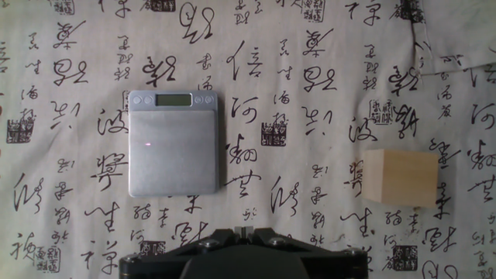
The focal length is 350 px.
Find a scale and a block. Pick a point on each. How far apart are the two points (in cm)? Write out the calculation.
Scale: at (173, 115), depth ≈ 41.1 cm
Block: at (400, 171), depth ≈ 37.4 cm
Offset in the image plane ≈ 25.8 cm
Depth offset = 41.1 - 37.4 = 3.7 cm
Distance = √(offset in the image plane² + depth offset²) = √(25.8² + 3.7²) = 26.1 cm
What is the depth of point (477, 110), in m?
0.440
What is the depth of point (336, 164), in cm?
42.7
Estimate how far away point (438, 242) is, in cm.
42.9
